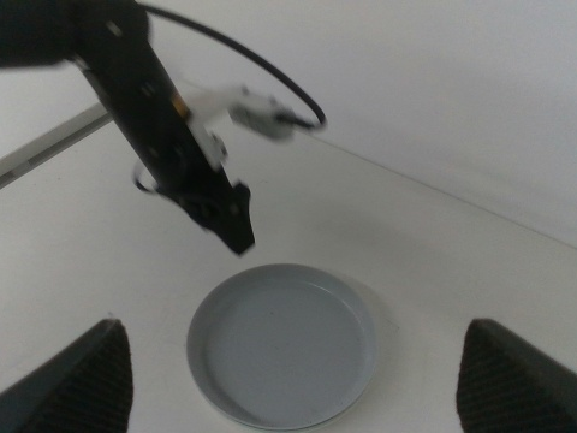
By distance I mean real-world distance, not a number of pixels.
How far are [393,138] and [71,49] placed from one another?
44.8 centimetres

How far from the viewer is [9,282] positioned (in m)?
0.606

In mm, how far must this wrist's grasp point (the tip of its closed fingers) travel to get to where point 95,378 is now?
43

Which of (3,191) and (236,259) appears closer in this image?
(236,259)

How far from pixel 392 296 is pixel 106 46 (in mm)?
383

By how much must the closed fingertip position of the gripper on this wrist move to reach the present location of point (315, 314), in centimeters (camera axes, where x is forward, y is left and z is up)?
(45.0, -2.7, -7.0)

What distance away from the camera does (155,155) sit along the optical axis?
41.6cm

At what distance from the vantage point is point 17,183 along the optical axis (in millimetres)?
729

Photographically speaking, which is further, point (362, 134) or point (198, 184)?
point (362, 134)

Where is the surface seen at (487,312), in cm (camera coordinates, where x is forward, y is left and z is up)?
(57.3, -20.4, -9.8)

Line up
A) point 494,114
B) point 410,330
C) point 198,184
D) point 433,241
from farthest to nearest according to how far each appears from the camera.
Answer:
point 433,241, point 494,114, point 410,330, point 198,184

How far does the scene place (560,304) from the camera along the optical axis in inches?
22.79

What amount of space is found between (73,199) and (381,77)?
0.422 meters

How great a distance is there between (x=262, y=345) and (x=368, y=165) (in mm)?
313

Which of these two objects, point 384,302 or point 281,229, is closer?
point 384,302

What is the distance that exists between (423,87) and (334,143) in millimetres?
171

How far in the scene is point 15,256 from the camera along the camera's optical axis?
634mm

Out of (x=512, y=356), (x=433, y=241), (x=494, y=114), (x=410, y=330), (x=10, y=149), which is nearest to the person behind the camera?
(x=512, y=356)

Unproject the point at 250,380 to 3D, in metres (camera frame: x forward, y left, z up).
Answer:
(0.515, 0.036, -0.156)

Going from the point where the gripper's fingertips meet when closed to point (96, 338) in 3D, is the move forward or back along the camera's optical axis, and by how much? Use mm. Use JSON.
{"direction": "back", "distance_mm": 17}

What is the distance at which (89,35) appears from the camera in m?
0.349

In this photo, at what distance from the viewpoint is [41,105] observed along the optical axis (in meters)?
0.864

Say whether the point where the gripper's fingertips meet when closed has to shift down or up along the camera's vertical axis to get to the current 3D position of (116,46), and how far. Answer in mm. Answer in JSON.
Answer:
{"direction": "up", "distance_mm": 147}

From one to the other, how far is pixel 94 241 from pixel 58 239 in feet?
0.150

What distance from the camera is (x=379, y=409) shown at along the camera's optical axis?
49.9 cm

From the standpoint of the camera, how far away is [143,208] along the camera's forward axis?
688mm

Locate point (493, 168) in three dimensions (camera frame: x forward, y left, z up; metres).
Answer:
(0.638, -0.234, 0.054)
